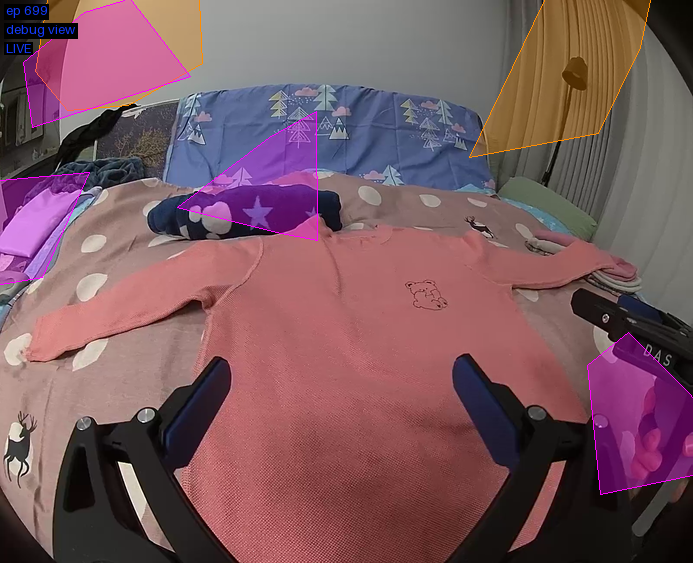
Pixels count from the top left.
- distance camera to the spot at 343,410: 7.0 inches
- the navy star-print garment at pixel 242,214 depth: 16.2 inches
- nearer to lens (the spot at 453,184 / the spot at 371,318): The spot at 371,318
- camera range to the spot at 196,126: 32.8 inches
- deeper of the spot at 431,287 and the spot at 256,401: The spot at 431,287
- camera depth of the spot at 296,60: 36.1 inches
